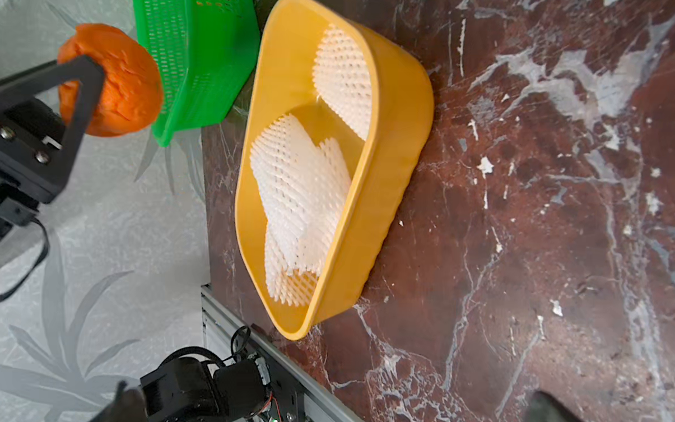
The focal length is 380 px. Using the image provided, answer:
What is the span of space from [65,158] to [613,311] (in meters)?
0.318

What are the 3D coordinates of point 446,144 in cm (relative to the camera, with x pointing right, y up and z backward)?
(7.2, 4.2, -25.2)

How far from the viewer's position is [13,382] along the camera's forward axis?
62.9cm

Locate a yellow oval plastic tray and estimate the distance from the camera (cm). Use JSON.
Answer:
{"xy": [395, 177], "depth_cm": 25.6}

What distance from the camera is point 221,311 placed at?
0.687m

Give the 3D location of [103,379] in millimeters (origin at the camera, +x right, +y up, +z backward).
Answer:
(-431, -286, -704)

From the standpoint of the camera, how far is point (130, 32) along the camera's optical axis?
2.205 ft

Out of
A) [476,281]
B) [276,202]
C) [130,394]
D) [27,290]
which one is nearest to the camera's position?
[130,394]

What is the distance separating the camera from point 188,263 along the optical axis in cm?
76.8

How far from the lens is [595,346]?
0.193 metres

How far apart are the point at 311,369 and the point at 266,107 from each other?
273mm

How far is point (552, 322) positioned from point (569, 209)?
0.058 meters

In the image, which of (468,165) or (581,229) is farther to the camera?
(468,165)

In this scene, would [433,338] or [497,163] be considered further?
[433,338]

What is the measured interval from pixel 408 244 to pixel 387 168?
0.073 metres

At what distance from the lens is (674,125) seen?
158 millimetres

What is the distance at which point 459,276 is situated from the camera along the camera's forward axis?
25.6 centimetres

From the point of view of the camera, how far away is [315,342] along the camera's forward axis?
1.391 ft

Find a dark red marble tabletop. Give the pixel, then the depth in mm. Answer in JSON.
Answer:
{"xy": [621, 132], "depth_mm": 173}

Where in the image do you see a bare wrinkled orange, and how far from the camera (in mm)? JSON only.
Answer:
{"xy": [130, 97], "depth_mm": 248}
